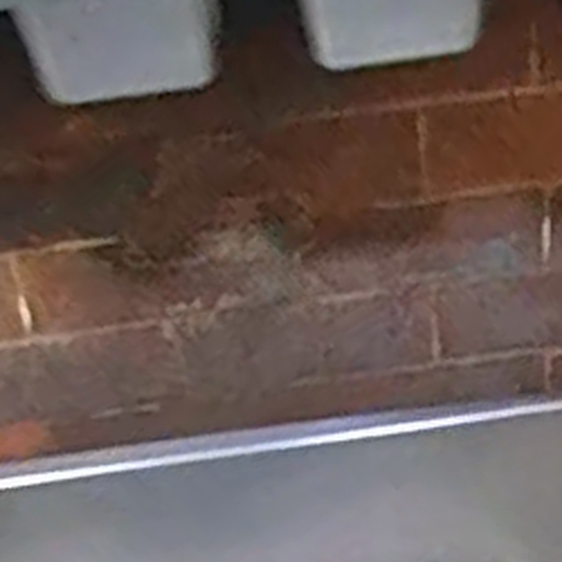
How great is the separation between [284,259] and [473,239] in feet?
0.505

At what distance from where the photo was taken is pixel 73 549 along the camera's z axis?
1.051 m

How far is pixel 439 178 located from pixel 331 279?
0.121m

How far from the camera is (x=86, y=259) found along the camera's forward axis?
998 mm

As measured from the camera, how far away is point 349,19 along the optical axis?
70.8 cm

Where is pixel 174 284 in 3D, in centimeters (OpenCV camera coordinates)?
(-8.5, 0.3, 101.5)

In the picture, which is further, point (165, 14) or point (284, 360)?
point (284, 360)

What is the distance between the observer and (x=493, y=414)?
3.282 ft

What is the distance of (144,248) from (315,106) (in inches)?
7.07

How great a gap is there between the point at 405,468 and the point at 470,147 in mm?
269

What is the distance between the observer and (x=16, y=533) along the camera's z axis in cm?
103.1

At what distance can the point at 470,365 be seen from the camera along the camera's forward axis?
1.059 metres

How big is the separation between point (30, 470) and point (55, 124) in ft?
0.931

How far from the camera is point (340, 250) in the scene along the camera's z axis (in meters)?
1.006

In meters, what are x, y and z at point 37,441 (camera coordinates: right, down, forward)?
(-0.200, 0.133, 1.052)

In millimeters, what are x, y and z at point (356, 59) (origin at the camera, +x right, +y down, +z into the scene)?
(45, -133, 746)

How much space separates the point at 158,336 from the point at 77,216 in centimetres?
12.4

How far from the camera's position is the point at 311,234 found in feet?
3.276

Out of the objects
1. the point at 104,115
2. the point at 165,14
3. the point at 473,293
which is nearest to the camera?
the point at 165,14

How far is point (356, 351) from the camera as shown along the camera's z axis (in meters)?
1.038

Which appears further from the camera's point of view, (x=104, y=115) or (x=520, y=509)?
(x=520, y=509)

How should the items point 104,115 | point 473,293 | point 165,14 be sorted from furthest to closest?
point 473,293 > point 104,115 > point 165,14
